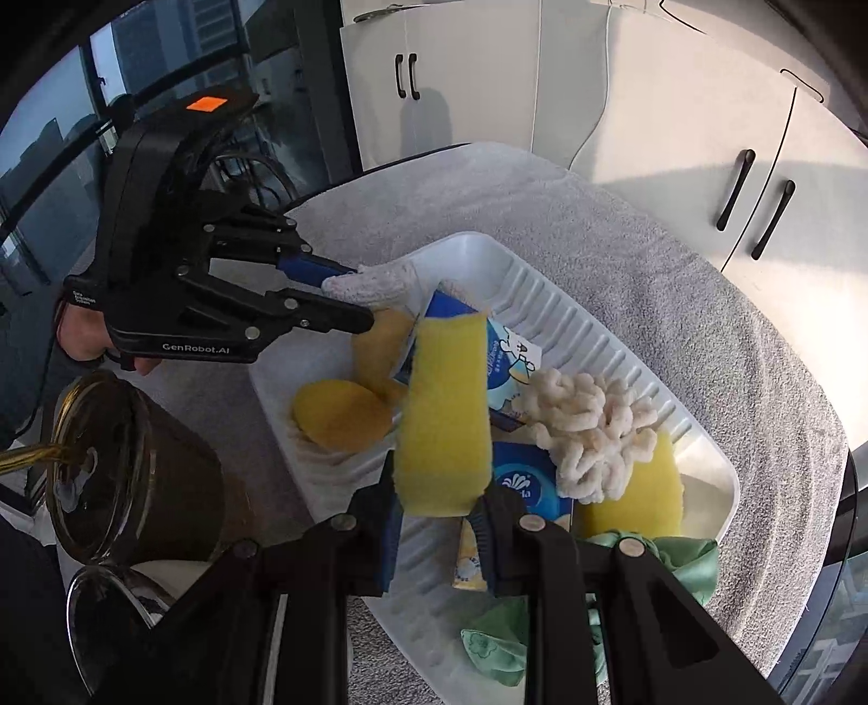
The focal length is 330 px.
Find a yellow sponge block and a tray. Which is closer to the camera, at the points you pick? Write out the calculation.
Yellow sponge block: at (444, 431), depth: about 9.4 cm
Tray: at (423, 613), depth: about 13.7 cm
Comparison: 9.4 < 13.7
Closer to the camera: yellow sponge block
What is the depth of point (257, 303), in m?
0.139
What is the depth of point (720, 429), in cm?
17.6
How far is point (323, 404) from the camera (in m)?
0.169
